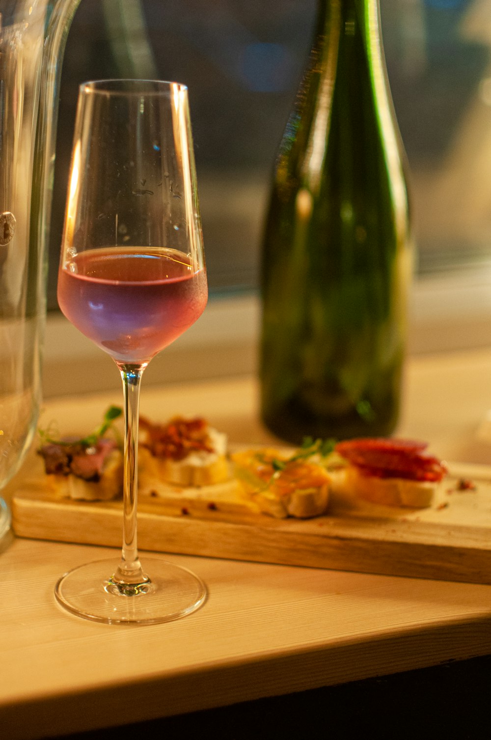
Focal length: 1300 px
> What distance separates the slice of cured meat at [392, 458] from the camera?
67.2 cm
> Does the wine glass foot at [134, 599] lie beyond 77 cm of the camera? Answer yes or no.
No
> The wine glass stem — depth?
59.9 cm
> How far from the camera would you say the toasted baguette slice at [384, 488] is?
67.2 cm
> Which one is closer up, the wine glass or the microgreen garnish at [89, 438]?
The wine glass
> How much distance lies between the microgreen garnish at [89, 438] and the slice of cured meat at [392, 458], point to point?
15.8 cm
> Compute the depth of point [268, 610] in camera coordinates.
59.9 cm
> camera to point [131, 600] distance pls
60.3 cm
